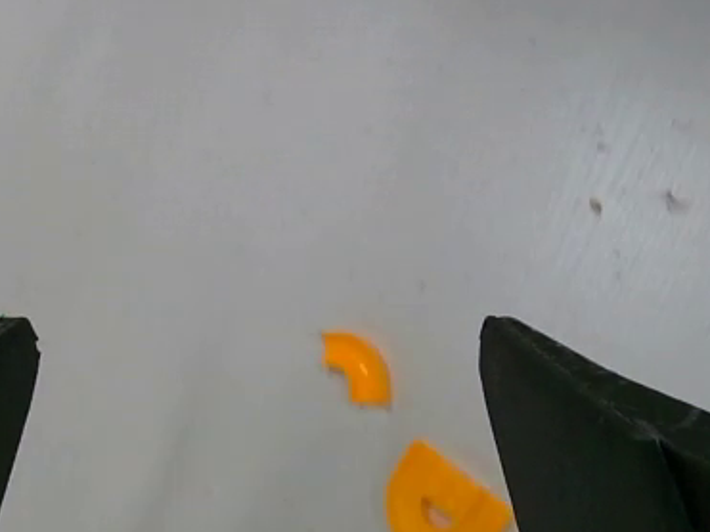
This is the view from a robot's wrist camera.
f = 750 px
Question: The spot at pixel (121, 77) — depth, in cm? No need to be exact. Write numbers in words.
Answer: forty-five centimetres

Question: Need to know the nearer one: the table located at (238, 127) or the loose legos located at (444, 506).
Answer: the loose legos

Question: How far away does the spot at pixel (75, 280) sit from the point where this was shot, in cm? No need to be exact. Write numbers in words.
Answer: forty-three centimetres

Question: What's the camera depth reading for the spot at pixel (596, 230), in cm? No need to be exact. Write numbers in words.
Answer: thirty-one centimetres

